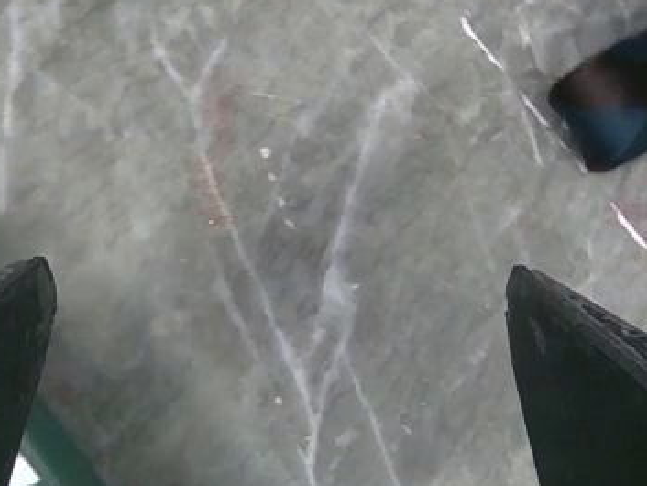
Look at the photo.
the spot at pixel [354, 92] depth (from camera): 320 millimetres.
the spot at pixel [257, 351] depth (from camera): 304 millimetres.
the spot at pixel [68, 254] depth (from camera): 298 millimetres.
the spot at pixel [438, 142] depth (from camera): 323 millimetres.
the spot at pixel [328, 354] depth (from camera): 308 millimetres.
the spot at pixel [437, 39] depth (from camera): 327 millimetres.
